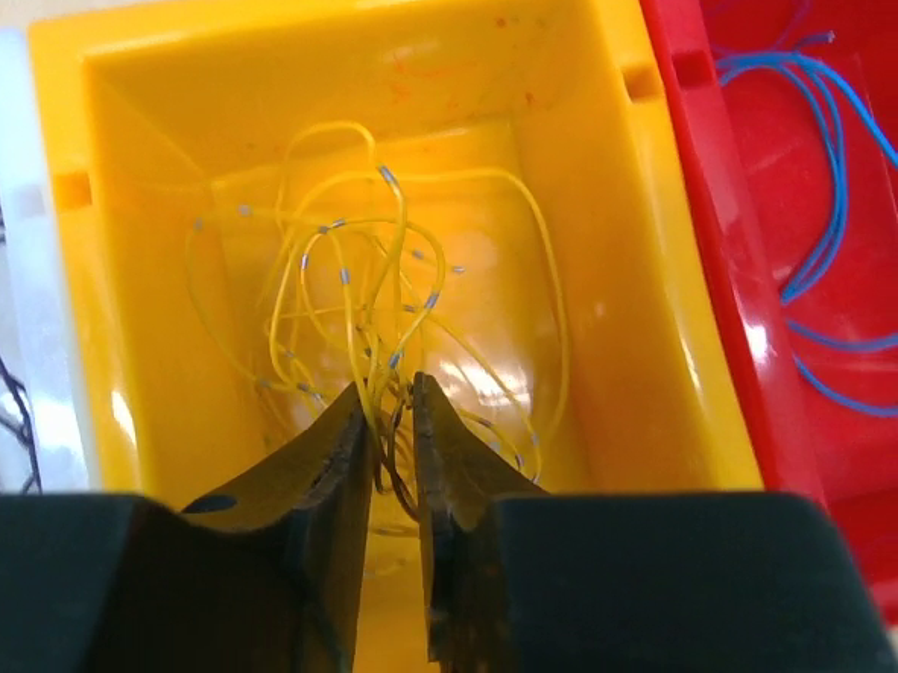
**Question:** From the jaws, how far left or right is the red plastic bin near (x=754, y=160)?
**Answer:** 11.6 cm right

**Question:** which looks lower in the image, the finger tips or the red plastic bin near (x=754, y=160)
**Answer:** The finger tips

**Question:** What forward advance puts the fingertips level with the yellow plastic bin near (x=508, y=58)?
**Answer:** Around 5.9 cm

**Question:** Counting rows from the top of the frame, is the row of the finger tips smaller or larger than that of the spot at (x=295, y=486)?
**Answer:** Smaller

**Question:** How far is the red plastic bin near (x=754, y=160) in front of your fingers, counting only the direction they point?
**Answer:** Around 8.0 cm

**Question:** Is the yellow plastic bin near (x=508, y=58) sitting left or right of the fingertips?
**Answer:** Right

